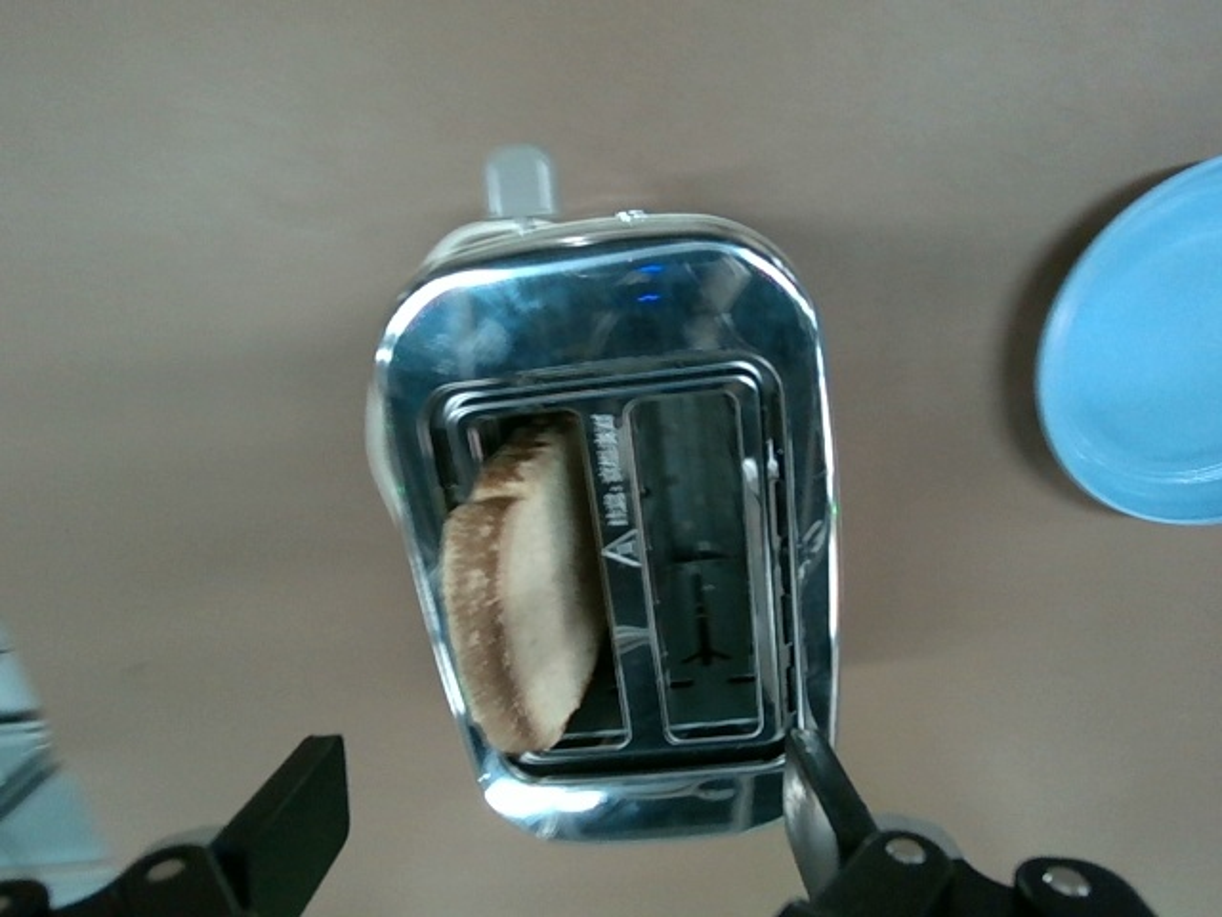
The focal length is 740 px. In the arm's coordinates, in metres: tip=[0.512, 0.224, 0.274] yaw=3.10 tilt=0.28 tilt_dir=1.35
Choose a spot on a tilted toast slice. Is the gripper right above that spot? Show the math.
Tilted toast slice: at (526, 593)
Going straight down, the gripper lands at: (602, 537)
Gap right in the image ≈ -0.023 m
Gap up in the image ≈ -0.007 m
Image right, in the arm's axes = (cos(yaw), sin(yaw)) = (cos(3.10), sin(3.10)) = (-0.999, 0.042)
Image up, in the arm's axes = (-sin(yaw), cos(yaw)) = (-0.042, -0.999)
Move = gap right × image right + gap up × image up = -0.023 × (-0.999, 0.042) + (-0.007) × (-0.042, -0.999) = (0.023, 0.006) m
Target = tip + move = (0.512, 0.224) + (0.023, 0.006) = (0.535, 0.230) m
Distance to move = √(0.023² + 0.006²) = 0.024 m
Lined up (within 0.02 m)? 0.024 ≥ 0.02, so no
